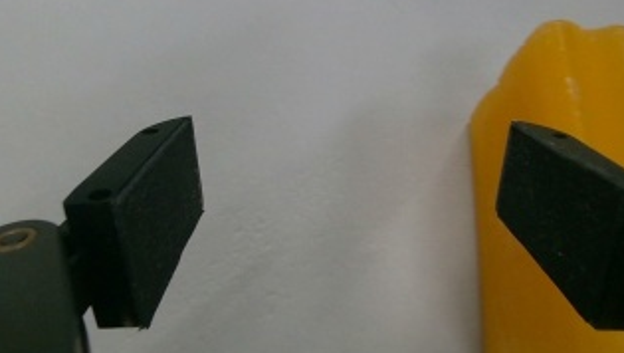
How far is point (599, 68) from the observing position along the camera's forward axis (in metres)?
0.12

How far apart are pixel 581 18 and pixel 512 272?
153mm

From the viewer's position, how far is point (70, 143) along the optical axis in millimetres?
176

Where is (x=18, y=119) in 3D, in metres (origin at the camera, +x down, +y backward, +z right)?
(-0.024, -0.179, -0.122)

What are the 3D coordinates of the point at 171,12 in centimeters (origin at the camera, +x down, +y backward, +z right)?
(-7.8, -20.3, -6.7)

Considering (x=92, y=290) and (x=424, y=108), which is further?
(x=424, y=108)

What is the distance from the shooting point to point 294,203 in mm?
171

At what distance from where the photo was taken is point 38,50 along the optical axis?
192mm

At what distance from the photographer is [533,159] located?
0.09 metres

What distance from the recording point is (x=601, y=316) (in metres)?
0.08

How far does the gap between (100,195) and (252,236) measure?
3.72 inches

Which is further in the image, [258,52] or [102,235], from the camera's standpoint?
[258,52]

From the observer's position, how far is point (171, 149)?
3.64 inches

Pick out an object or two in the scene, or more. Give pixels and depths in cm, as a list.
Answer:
- yellow block [573, 117]: 11.6 cm

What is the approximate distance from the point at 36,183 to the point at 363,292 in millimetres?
133

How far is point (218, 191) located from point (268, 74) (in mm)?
59

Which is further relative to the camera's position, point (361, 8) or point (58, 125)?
point (361, 8)

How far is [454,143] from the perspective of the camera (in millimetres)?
184
